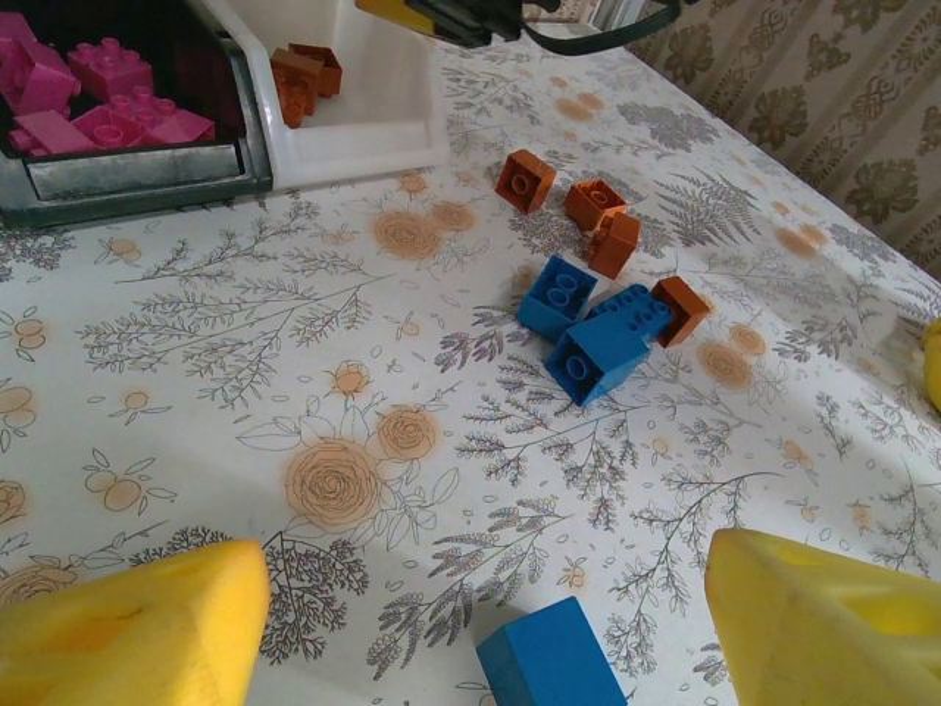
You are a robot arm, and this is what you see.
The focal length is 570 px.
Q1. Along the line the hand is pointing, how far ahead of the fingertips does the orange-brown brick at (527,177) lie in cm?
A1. It's 34.0 centimeters.

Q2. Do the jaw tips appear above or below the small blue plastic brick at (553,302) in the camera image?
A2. In the camera image, the jaw tips are below the small blue plastic brick at (553,302).

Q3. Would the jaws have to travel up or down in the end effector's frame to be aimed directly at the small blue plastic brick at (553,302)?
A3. It's down in the gripper's frame.

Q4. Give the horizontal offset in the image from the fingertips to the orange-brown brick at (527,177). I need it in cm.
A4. Roughly 3.3 centimeters to the right.

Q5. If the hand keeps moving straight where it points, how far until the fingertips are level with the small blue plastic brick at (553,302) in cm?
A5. Approx. 23.6 centimeters.

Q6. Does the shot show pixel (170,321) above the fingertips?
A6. Yes.

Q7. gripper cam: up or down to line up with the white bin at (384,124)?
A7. It's up.

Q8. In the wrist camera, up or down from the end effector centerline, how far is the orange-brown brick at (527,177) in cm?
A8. 0.9 centimeters up in the wrist view.

